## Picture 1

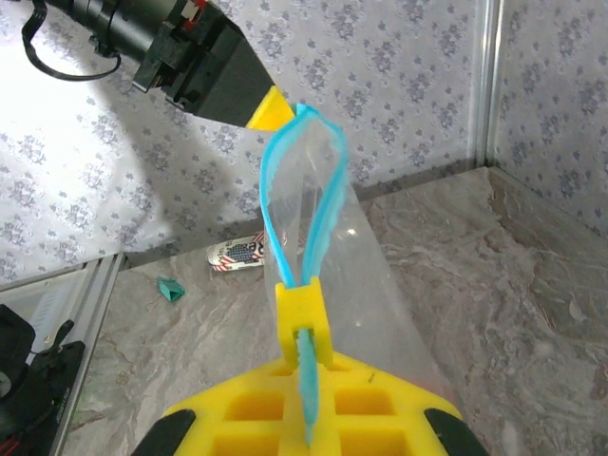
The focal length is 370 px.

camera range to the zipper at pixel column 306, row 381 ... 7.1 centimetres
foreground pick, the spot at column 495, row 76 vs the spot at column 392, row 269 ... The spot at column 392, row 269
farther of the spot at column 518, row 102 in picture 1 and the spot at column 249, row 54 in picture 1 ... The spot at column 518, row 102 in picture 1
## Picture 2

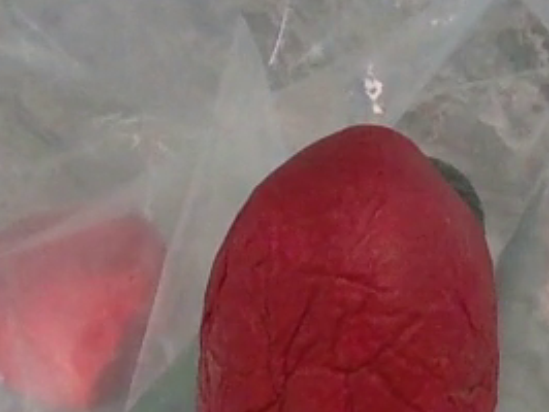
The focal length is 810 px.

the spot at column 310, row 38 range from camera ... 36.9 centimetres
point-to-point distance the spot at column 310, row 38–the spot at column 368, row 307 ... 29.9 centimetres
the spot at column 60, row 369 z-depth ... 25.6 centimetres
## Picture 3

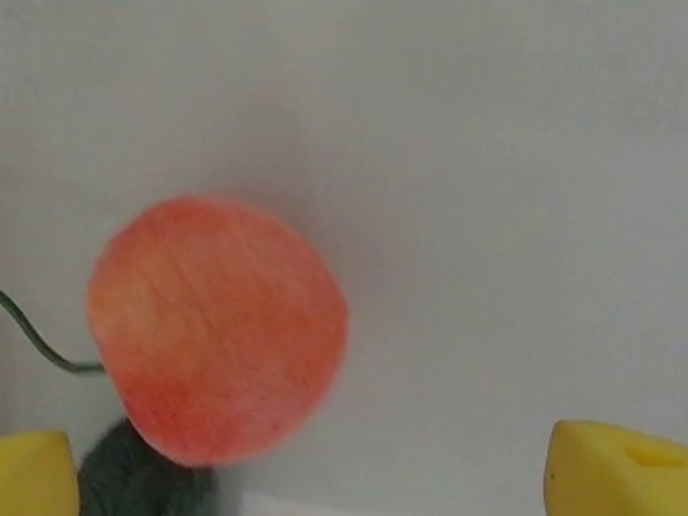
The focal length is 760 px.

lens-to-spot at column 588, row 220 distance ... 14.5 centimetres
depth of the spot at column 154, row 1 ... 14.0 centimetres
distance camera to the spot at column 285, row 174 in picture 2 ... 9.3 centimetres
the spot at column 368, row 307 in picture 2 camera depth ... 8.2 centimetres
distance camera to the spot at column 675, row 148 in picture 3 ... 14.1 centimetres
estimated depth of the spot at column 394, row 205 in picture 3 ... 14.7 centimetres
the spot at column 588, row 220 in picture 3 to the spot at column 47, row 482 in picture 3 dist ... 10.5 centimetres
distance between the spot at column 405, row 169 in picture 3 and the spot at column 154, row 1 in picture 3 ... 5.9 centimetres
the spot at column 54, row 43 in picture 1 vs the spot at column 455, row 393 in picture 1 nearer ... The spot at column 455, row 393 in picture 1
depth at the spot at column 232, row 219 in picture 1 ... 72.2 centimetres
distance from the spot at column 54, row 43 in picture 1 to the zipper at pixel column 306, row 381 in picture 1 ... 61.0 centimetres
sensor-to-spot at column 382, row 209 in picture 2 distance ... 8.6 centimetres
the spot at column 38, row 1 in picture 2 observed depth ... 42.6 centimetres
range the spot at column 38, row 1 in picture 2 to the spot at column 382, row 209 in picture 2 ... 37.7 centimetres
